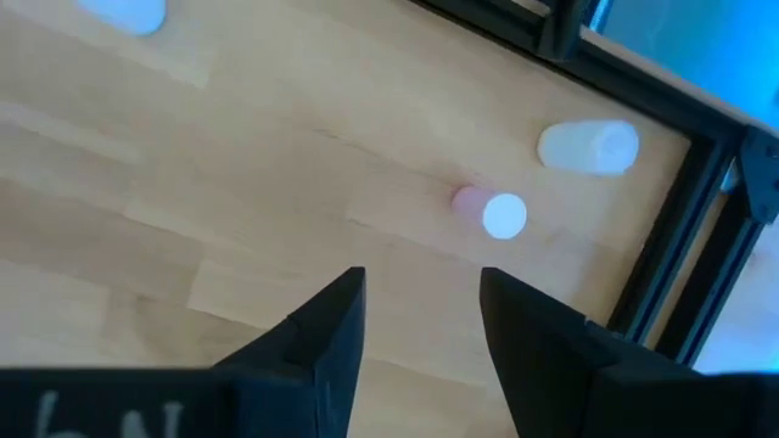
The white bottle @ x=590, y=145 lies to the gripper's right.
Aligning the TCP with the pink medicine bottle @ x=489, y=212 requires a shift to the right.
In the wrist camera image, the vertical offset of the white bottle @ x=590, y=145 from the gripper's pointing line is 0.5 in up.
